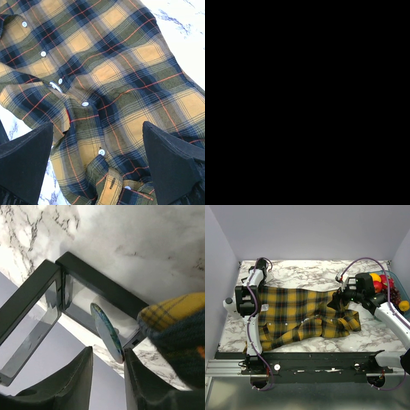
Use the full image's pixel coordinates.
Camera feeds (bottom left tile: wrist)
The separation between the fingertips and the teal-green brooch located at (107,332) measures 1.5 cm.
